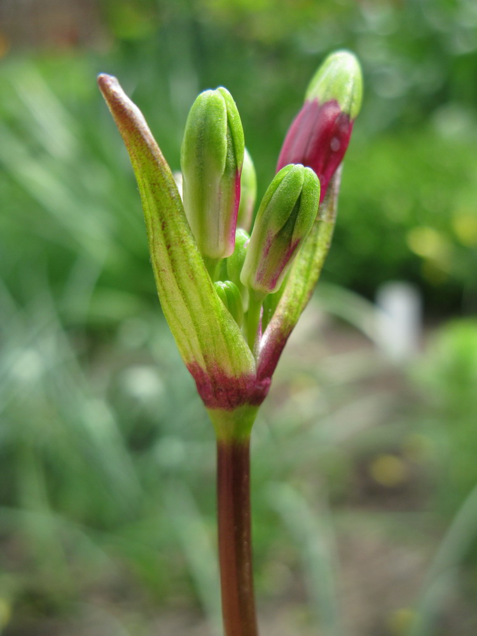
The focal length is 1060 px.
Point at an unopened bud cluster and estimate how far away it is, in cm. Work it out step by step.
Location: (225, 241)
Opposite edges: (219, 432), (333, 54)
Apparent size = sqrt((333 - 219)^2 + (432 - 54)^2) = 395 px
Actual size ≈ 4.0 cm
Depth = focal length * actual size / apparent size = 1060 * 4.0 / 395 = 10.7 cm
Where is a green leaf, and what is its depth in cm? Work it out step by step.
Location: (179, 265)
Opposite edges: (110, 77), (230, 405)
Apparent size = sqrt((230 - 110)^2 + (405 - 77)^2) = 349 px
Actual size ≈ 3.4 cm
Depth = focal length * actual size / apparent size = 1060 * 3.4 / 349 = 10.3 cm
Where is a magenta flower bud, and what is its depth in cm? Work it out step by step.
Location: (325, 118)
Opposite edges: (320, 202), (348, 52)
Apparent size = sqrt((348 - 320)^2 + (202 - 52)^2) = 153 px
Actual size ≈ 1.7 cm
Depth = focal length * actual size / apparent size = 1060 * 1.7 / 153 = 11.8 cm
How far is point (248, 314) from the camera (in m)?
0.112
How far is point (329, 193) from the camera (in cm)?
11.7
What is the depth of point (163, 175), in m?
0.101
